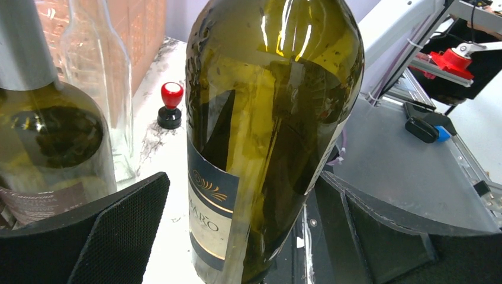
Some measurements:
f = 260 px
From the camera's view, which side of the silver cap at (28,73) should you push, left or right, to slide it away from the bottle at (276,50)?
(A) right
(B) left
A
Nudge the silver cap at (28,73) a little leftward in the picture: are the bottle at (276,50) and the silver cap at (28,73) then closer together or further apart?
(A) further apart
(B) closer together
A
